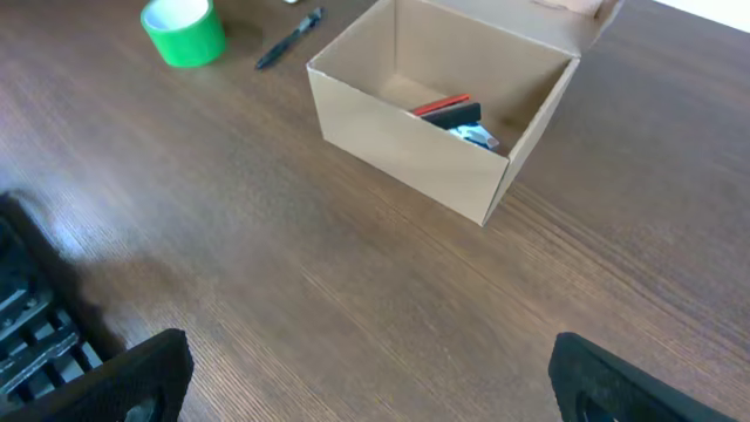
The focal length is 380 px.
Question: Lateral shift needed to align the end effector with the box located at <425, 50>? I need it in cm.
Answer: Right: 5.6 centimetres

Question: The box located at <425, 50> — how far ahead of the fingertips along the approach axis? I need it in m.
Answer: ~0.371 metres

